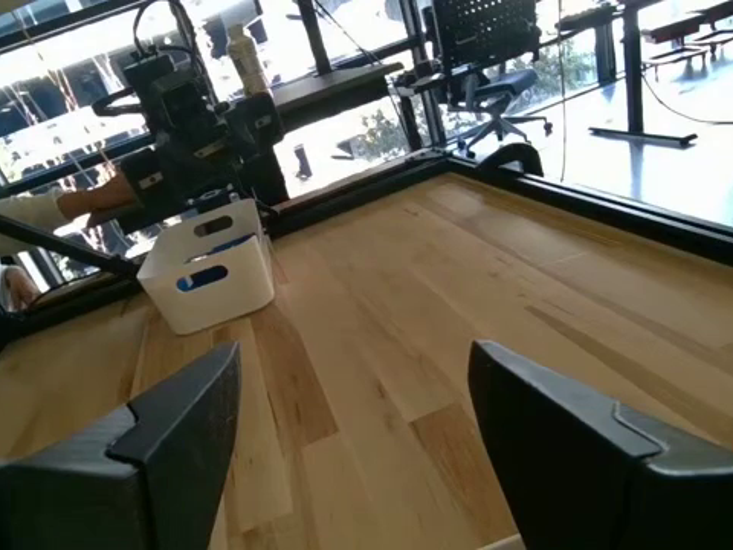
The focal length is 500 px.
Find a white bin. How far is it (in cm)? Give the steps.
Location: (203, 275)
Opposite edges: (146, 291), (267, 248)
Size in the image = sqrt((267 - 146)^2 + (291 - 248)^2) = 128 px
True size: about 13.8 cm
Distance from the camera = focal length * true size / size in the image = 500 * 13.8 / 128 = 53.9 cm
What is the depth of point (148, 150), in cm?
52.5
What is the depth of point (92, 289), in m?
0.767
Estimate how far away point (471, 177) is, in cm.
73.9
